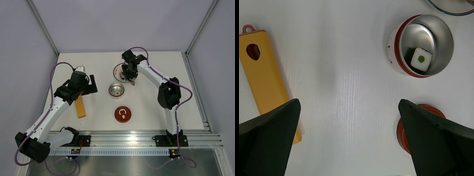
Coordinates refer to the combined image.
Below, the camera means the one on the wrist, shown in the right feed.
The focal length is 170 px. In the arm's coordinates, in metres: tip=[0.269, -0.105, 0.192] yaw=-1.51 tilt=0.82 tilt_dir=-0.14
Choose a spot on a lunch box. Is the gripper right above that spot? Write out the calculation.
Lunch box: at (393, 46)
Where the gripper would land: (331, 86)
Error right in the picture ≈ 0.107 m
Error up in the picture ≈ 0.075 m
Picture right, in the arm's axes = (cos(yaw), sin(yaw)) = (cos(-1.51), sin(-1.51)) = (0.061, -0.998)
Picture up, in the arm's axes = (-sin(yaw), cos(yaw)) = (0.998, 0.061)
Move = error right × picture right + error up × picture up = 0.107 × (0.061, -0.998) + 0.075 × (0.998, 0.061) = (0.081, -0.102) m
Goal = tip + move = (0.269, -0.105) + (0.081, -0.102) = (0.350, -0.207) m
Length of the move = √(0.081² + (-0.102)²) = 0.130 m
Lined up (within 0.02 m)? 0.130 ≥ 0.02, so no
